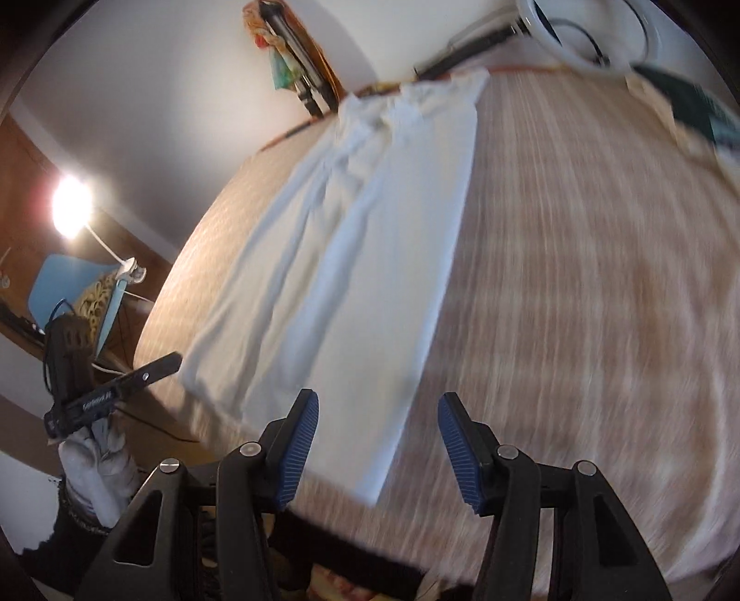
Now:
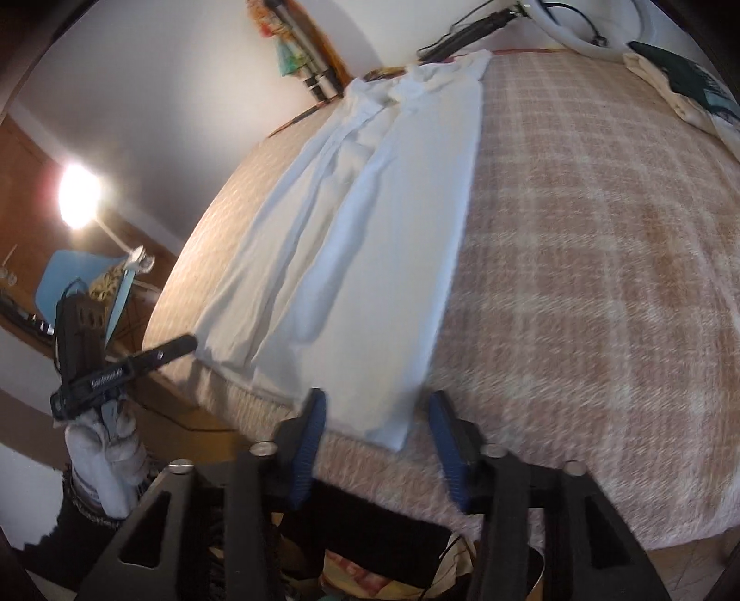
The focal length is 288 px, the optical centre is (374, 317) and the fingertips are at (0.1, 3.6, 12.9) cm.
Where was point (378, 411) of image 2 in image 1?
[360, 462]
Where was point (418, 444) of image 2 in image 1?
[393, 495]
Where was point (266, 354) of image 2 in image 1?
[255, 397]
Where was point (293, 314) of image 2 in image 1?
[280, 358]
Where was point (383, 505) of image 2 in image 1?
[361, 545]
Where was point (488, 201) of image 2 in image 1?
[476, 248]
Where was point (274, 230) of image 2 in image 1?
[264, 261]
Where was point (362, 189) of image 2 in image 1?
[351, 226]
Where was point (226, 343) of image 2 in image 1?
[216, 378]
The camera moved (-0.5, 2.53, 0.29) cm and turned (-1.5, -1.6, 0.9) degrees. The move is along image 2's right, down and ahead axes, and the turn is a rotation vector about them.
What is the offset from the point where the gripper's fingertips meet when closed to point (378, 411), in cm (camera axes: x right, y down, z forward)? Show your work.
Match in image 1: (360, 462)
Lens distortion: too large to triangulate
Depth ≈ 13.2 cm
Right of the camera ≈ 0.2 cm
Down from the camera ≈ 4.5 cm
Offset = (right, down, depth) − fingertips = (0.2, 4.5, 13.2) − (0.1, 3.6, 12.9) = (0.1, 0.9, 0.3) cm
Between the fingers? yes
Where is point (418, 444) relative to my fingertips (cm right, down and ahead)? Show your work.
Match in image 1: (393, 495)
Lens distortion: too large to triangulate
Depth ≈ 11.9 cm
Right of the camera ≈ 2.0 cm
Down from the camera ≈ 5.7 cm
Offset = (right, down, depth) − fingertips = (2.0, 5.7, 11.9) − (0.1, 3.6, 12.9) = (1.9, 2.1, -1.0) cm
Between the fingers? maybe
